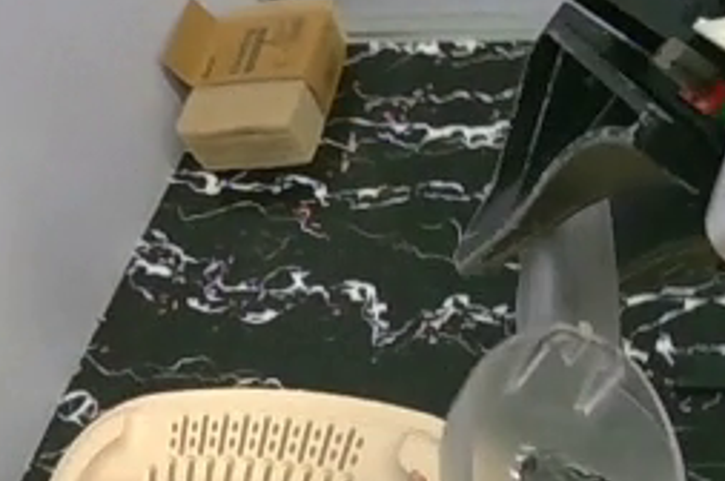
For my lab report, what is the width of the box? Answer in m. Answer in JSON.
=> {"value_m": 0.131}
